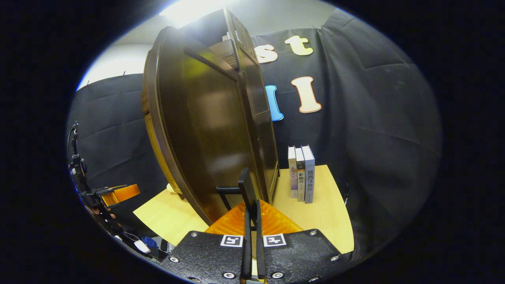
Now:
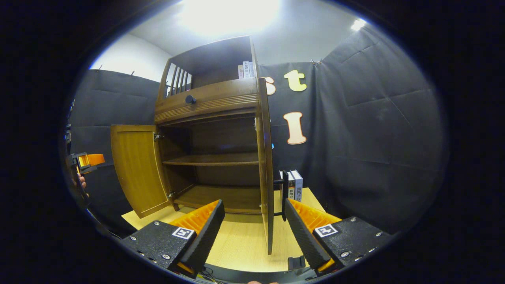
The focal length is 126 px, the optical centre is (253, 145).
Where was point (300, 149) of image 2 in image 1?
[315, 118]
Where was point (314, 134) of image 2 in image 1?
[330, 100]
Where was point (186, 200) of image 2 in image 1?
hidden
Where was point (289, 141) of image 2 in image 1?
[301, 109]
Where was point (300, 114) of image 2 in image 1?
[310, 79]
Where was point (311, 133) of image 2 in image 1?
[327, 99]
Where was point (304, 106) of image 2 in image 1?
[314, 70]
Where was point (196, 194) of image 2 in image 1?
hidden
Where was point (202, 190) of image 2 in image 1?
hidden
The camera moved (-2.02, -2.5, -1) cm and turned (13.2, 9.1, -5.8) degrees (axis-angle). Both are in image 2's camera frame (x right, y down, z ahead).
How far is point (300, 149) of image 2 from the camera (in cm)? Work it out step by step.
In image 1: (315, 118)
Lens distortion: too large to triangulate
Depth ≈ 86.7 cm
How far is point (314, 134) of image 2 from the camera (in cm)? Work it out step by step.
In image 1: (330, 100)
Lens distortion: too large to triangulate
Depth ≈ 85.5 cm
